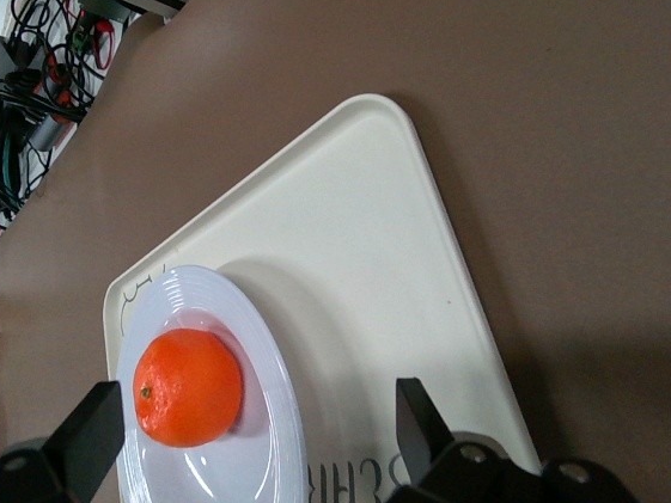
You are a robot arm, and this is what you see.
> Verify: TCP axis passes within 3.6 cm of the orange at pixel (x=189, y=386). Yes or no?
no
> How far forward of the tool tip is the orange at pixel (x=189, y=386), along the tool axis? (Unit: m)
0.110
